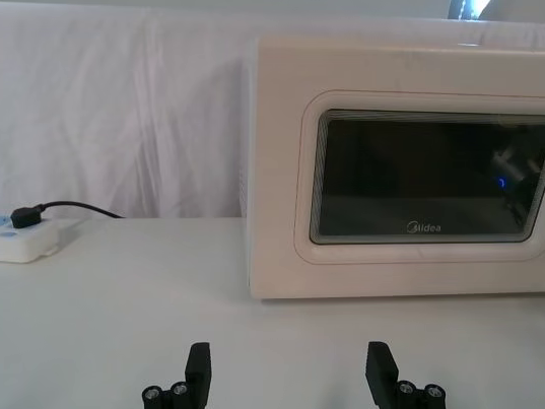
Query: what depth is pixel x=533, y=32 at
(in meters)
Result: The camera is 0.667 m from pixel x=533, y=32.
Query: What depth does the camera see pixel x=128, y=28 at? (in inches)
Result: 23.3 in or so.
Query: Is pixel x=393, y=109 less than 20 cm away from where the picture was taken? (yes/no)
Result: no
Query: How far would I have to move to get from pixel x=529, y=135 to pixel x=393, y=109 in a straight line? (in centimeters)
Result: It comes to 13.6 cm.
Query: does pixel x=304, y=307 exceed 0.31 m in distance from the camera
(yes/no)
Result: yes
